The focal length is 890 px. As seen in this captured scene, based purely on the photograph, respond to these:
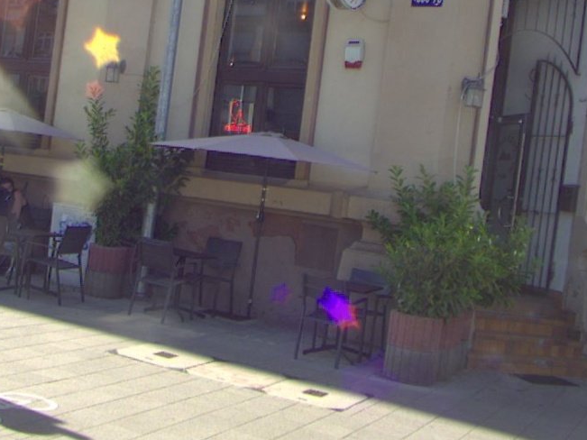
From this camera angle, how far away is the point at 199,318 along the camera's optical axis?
1040 cm

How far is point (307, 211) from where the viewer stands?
10596 mm

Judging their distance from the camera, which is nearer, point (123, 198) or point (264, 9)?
point (123, 198)

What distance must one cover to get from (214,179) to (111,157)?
1333 millimetres

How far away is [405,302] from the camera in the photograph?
864cm

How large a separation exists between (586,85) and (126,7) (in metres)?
5.89

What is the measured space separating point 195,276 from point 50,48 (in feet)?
20.1

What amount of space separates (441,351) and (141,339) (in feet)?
9.33

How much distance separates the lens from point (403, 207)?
975cm

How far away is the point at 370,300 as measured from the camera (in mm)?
10118

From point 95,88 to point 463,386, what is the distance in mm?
6464

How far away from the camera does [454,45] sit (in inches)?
394

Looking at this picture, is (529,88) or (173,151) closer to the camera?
(173,151)

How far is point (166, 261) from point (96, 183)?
1.70 meters

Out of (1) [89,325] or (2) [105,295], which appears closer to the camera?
(1) [89,325]

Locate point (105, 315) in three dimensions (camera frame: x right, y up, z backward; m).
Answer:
(-2.09, -1.01, -9.65)

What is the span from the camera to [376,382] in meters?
8.30

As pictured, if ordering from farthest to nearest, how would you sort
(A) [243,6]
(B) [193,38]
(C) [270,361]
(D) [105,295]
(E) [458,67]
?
(A) [243,6], (B) [193,38], (D) [105,295], (E) [458,67], (C) [270,361]

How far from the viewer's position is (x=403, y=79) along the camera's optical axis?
401 inches

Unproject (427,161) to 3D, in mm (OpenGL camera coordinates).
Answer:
(1457, 626, -10071)

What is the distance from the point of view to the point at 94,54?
40.1ft

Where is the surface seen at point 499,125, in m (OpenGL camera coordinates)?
(2.65, 1.19, -12.03)

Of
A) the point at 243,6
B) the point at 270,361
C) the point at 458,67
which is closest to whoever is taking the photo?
the point at 270,361
